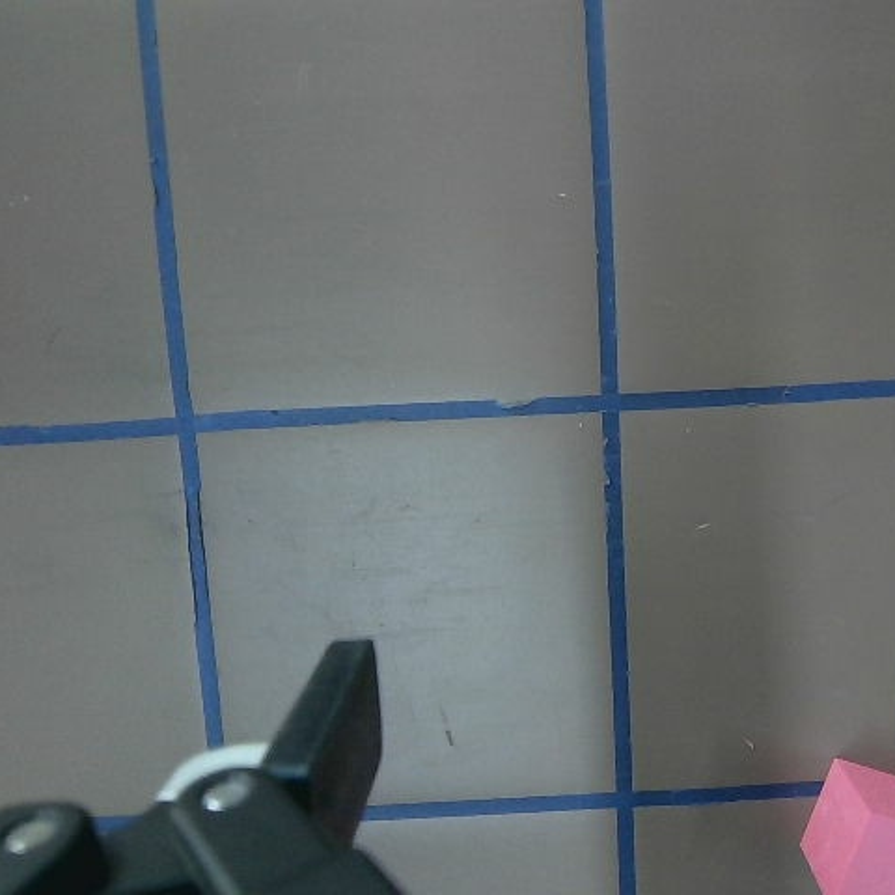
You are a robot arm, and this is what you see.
To bring the jaws onto the pink cube vertically in the wrist view, the gripper should travel 22.6 centimeters down.
Projected onto the approach axis, the distance from the fingertips to the pink cube comes to 26.0 centimeters.
The TCP must translate sideways to align with the pink cube, by 14.1 centimeters to the right.
